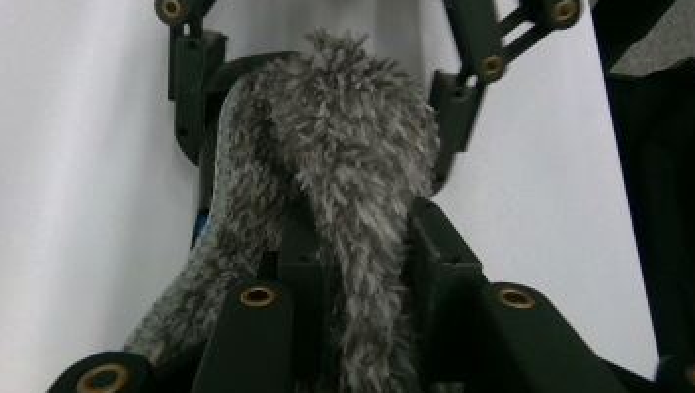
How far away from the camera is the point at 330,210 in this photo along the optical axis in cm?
8.2

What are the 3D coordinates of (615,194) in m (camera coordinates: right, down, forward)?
(0.103, -0.001, 0.172)

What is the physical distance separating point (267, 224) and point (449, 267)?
41 millimetres

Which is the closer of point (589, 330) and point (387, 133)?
point (387, 133)

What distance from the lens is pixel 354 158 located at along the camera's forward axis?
86 millimetres

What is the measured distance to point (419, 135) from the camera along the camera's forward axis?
0.09 m

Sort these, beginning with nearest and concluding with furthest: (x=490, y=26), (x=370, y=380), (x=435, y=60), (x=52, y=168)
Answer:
(x=370, y=380)
(x=490, y=26)
(x=52, y=168)
(x=435, y=60)

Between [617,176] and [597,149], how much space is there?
0.01 m

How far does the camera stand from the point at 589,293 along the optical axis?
159 millimetres

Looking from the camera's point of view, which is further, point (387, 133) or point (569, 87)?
point (569, 87)

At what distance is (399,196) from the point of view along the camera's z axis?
8.8 centimetres

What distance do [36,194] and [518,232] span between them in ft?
0.58

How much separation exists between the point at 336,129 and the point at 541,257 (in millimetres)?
110

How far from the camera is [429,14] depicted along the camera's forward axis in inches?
7.34

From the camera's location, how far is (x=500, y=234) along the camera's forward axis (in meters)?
0.16

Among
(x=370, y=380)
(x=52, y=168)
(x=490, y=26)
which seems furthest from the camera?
(x=52, y=168)

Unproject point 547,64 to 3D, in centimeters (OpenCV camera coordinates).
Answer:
(8.4, -5.6, 18.5)

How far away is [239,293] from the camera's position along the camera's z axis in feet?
0.23

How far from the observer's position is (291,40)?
0.18m

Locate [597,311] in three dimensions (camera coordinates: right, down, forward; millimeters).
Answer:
(89, 41, 158)

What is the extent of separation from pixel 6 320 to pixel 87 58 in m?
0.10

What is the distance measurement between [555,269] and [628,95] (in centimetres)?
23.7

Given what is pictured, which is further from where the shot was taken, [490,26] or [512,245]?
[512,245]
